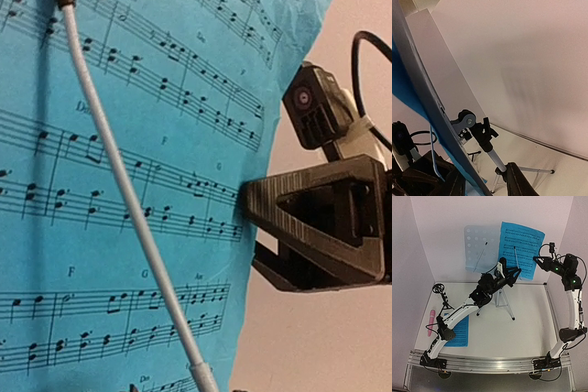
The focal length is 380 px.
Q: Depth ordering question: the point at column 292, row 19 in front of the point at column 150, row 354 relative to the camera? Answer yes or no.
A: No.
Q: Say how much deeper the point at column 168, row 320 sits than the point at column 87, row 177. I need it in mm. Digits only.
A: 33
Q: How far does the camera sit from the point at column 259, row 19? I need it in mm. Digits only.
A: 136
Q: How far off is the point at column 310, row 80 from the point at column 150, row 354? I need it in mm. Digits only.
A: 189
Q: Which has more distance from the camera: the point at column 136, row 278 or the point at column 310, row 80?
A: point at column 310, row 80
